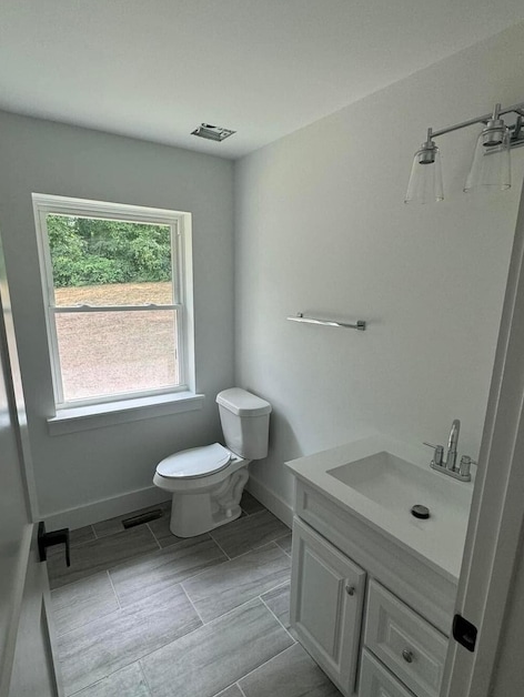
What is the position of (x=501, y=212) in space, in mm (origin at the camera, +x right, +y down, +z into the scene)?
(785, -437, 1259)

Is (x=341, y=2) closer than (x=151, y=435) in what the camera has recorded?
Yes

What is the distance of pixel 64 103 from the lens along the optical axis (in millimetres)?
1797

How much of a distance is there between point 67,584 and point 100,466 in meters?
0.65

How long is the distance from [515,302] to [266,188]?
198 centimetres

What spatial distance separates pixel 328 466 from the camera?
56.0 inches

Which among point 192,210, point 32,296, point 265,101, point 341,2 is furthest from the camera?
point 192,210

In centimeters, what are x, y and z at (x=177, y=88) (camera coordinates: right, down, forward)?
(-34, -105, 162)

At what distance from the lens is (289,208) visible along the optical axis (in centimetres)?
213

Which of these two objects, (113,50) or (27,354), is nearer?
(113,50)

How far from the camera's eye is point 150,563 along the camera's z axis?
2031 mm

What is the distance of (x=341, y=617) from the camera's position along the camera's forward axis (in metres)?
1.27

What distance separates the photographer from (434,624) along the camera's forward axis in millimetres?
973

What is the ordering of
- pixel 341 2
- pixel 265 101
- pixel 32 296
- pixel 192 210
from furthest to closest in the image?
1. pixel 192 210
2. pixel 32 296
3. pixel 265 101
4. pixel 341 2

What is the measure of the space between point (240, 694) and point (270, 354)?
1.65 meters

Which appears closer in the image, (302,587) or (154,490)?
(302,587)

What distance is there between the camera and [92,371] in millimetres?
2346

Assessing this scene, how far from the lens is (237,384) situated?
2.77 meters

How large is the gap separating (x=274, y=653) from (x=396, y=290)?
1.62 meters

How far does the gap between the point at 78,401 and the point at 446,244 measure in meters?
2.15

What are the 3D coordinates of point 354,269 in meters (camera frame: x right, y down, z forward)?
(0.43, -0.36, 1.79)

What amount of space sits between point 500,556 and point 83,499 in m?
2.37

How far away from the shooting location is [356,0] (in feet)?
3.70
